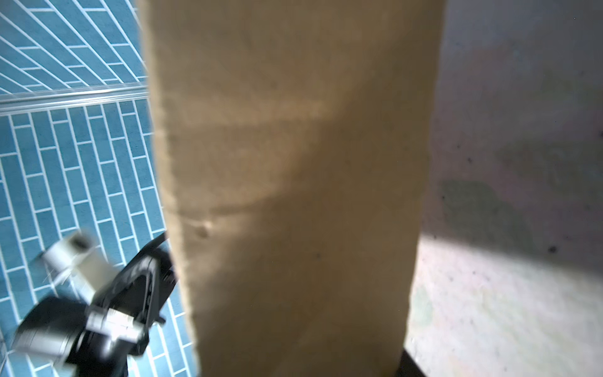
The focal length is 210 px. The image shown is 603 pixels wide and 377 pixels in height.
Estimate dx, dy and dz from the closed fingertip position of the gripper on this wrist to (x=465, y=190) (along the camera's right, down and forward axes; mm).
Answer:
(78, -53, 9)

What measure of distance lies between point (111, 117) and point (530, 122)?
2.955 ft

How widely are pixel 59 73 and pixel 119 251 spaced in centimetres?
45.6

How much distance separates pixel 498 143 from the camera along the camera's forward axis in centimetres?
8.6

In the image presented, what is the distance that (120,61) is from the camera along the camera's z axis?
550 mm

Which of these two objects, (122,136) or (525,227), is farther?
(122,136)

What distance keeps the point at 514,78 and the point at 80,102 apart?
93.4 cm

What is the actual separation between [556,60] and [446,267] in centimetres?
9.8

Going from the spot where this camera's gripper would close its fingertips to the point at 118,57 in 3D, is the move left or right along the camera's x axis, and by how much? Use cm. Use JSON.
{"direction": "left", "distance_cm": 47.1}

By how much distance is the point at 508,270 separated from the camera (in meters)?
0.094

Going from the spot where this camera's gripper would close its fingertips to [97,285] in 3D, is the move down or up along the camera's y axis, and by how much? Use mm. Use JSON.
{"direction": "down", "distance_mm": 53}

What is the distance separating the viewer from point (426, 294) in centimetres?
14.5

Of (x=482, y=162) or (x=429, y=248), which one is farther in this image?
(x=429, y=248)

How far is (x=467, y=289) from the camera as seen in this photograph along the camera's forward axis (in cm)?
11.4

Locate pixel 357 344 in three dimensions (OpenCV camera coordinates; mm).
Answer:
(15, 41, 62)

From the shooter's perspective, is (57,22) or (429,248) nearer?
(429,248)

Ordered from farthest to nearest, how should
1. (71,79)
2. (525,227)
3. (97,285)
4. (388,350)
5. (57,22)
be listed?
(71,79) → (57,22) → (97,285) → (525,227) → (388,350)

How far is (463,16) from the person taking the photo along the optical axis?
87 millimetres

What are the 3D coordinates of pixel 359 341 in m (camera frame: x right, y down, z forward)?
(0.015, 0.040, 0.062)

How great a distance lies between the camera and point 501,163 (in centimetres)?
8.7

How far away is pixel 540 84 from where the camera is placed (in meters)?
0.071

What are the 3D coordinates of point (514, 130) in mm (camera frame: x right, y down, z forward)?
(79, -24, 80)

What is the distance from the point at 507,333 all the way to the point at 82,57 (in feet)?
2.740

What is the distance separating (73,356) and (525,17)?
49.3 cm

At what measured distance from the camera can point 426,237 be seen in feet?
0.434

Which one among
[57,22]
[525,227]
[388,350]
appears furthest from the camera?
[57,22]

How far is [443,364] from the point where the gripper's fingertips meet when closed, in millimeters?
121
